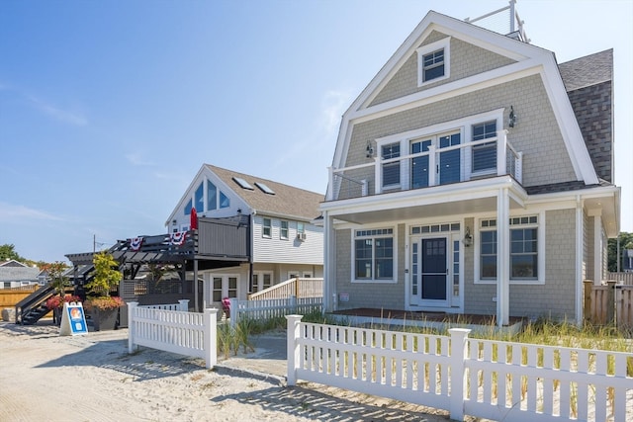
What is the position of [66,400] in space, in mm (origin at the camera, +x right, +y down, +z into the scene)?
(-3362, 2556, 5387)

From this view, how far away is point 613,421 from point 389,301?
8248 millimetres

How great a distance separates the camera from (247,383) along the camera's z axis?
5727 millimetres

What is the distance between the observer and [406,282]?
11.4 m

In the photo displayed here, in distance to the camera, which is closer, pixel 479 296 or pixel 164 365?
pixel 164 365

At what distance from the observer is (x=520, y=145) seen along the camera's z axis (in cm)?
1002

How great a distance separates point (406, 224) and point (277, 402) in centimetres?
766

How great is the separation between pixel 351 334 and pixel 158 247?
1172 cm

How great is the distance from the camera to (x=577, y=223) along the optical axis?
9.04 meters

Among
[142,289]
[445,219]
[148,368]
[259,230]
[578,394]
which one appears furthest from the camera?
[259,230]

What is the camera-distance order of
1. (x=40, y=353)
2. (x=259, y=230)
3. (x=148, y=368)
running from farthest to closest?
1. (x=259, y=230)
2. (x=40, y=353)
3. (x=148, y=368)

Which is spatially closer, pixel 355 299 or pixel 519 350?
pixel 519 350

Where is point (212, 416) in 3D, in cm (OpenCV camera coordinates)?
(-119, 236, 458)

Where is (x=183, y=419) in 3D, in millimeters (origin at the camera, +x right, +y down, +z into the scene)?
(-1509, 2367, 4539)

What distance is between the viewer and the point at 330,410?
15.2ft

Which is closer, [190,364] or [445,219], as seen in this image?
[190,364]

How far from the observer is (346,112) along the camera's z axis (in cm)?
1312

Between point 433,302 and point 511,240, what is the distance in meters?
2.63

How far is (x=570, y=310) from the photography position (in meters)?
8.98

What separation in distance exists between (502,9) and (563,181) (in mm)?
6278

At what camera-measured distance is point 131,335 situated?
27.5 ft

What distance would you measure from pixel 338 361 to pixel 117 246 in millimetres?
12315

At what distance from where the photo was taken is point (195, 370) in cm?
668
